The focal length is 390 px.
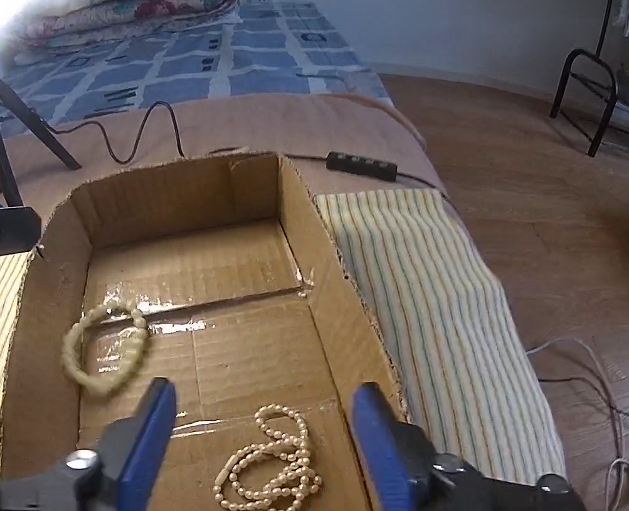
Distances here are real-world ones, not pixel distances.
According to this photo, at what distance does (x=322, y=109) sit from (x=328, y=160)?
13.9cm

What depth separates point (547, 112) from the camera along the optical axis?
1.496 metres

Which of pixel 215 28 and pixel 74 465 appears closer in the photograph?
pixel 74 465

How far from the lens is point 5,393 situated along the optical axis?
130mm

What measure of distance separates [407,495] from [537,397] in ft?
0.701

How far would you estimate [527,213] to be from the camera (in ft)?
3.012

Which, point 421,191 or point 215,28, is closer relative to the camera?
point 421,191

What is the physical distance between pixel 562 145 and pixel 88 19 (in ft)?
5.505

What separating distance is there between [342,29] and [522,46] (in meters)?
0.877

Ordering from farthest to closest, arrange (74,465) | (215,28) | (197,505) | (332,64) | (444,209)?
(215,28)
(332,64)
(444,209)
(197,505)
(74,465)

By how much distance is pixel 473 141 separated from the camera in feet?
3.847

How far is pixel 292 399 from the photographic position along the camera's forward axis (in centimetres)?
20.6

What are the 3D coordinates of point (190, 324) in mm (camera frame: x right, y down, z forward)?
(-78, 44, 234)

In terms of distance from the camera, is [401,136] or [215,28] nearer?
[401,136]

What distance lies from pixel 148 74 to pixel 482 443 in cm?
75.5

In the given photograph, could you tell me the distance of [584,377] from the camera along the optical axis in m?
0.586

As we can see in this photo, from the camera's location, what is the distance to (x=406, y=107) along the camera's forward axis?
1311 millimetres

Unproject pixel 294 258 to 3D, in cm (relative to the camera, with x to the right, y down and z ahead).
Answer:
(-1.4, 0.2, 27.4)

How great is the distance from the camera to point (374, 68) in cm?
154.2

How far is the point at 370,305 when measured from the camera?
26.0cm

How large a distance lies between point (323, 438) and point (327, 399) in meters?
0.024

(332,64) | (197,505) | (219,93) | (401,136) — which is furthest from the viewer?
(332,64)

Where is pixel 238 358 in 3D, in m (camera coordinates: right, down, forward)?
(-0.045, 0.061, 0.221)
